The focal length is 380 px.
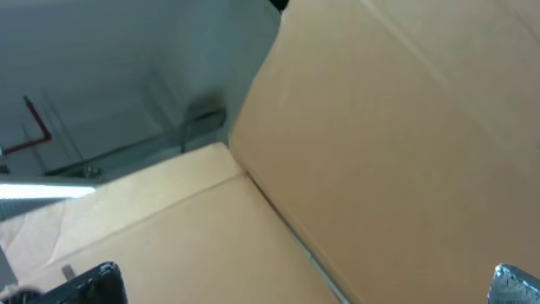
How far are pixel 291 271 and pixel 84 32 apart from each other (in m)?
2.22

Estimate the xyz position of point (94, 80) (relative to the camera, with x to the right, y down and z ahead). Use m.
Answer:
(-1.285, -0.530, 2.937)

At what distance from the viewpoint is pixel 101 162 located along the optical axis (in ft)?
10.35

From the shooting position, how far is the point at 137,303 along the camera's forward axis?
0.96 meters

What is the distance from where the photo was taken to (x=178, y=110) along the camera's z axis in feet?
11.04

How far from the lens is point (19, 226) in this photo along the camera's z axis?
0.97 m

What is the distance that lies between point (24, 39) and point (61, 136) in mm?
970

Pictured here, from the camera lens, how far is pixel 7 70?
252.6 centimetres

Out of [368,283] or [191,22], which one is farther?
[191,22]

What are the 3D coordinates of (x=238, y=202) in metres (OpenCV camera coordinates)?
(-0.091, 0.151, 1.177)

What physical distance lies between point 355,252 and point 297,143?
30.9 centimetres

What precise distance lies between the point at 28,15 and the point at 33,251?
1.87 m

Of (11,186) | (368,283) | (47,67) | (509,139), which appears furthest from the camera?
(47,67)

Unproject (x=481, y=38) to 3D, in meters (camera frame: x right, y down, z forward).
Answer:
(0.321, -0.173, 0.547)

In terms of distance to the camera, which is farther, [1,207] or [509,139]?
[1,207]

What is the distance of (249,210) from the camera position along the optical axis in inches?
46.18

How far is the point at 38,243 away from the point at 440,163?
931 mm

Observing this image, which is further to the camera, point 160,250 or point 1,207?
point 1,207

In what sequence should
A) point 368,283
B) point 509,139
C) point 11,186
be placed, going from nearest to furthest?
1. point 509,139
2. point 368,283
3. point 11,186

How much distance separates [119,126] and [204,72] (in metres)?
0.93

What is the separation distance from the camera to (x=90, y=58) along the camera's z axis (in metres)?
2.75

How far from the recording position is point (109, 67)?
2.89 m

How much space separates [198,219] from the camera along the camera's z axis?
111.3cm
